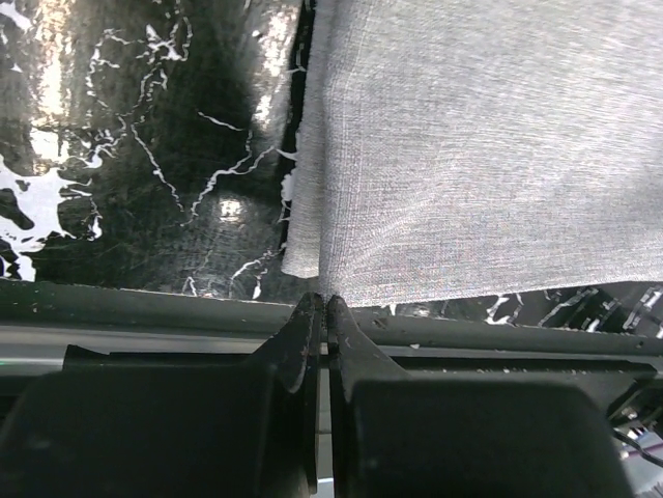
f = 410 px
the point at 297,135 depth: 156 millimeters
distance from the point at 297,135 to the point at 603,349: 350 millimeters
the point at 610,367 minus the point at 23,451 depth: 343 millimeters
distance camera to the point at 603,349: 357 millimeters
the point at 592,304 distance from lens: 295 millimeters
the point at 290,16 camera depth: 133 millimeters
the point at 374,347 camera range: 95 millimeters
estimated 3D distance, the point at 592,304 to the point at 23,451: 342 millimeters
